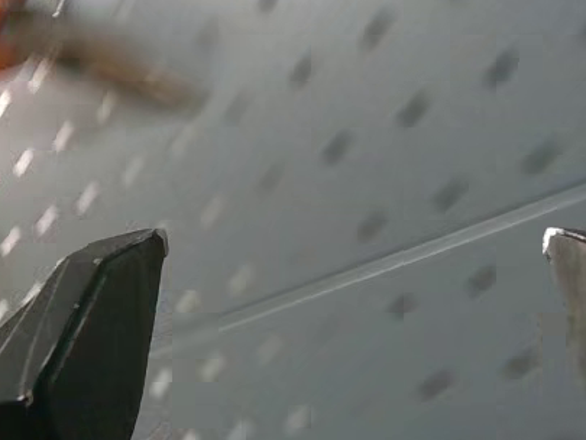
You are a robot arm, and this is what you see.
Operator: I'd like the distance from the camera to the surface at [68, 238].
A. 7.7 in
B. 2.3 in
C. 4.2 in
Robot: A
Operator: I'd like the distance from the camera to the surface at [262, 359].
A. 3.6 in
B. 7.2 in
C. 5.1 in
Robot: B
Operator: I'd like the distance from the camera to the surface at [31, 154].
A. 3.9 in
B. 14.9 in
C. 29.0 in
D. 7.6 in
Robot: D
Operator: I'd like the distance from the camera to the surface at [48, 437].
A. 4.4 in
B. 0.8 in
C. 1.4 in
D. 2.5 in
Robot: D
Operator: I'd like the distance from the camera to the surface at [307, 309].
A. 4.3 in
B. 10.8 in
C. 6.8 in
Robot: C
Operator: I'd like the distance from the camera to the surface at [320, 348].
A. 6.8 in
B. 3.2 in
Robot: A
